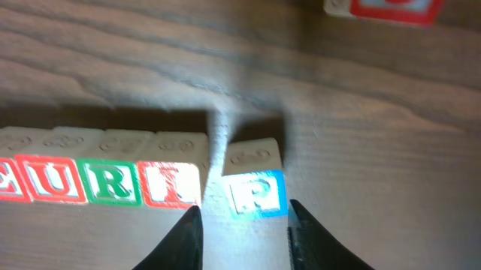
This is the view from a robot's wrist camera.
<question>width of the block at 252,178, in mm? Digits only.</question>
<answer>28</answer>
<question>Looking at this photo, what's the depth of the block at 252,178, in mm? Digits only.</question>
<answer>117</answer>
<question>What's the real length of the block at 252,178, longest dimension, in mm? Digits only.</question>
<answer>42</answer>
